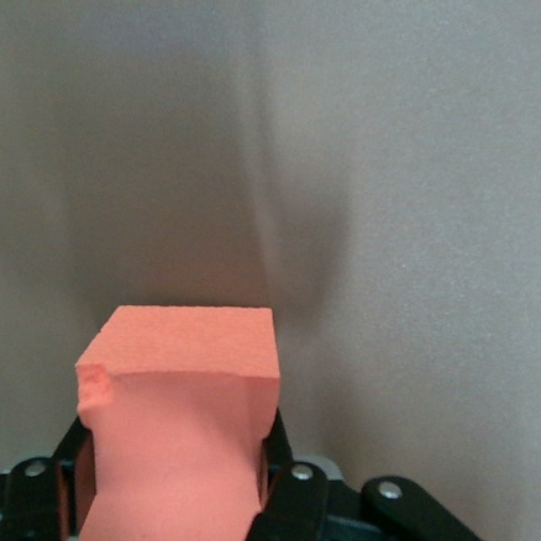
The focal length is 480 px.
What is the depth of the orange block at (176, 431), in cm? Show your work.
Actual span ≈ 5.0 cm
Endpoints: (92, 431), (268, 431)
Span in pixels = 268 - 92 = 176 px
Distance = focal length × actual span / span in pixels = 480 × 5.0 / 176 = 13.6 cm
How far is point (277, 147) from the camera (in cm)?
16.7
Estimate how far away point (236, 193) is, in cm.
17.4
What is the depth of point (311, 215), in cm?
17.1
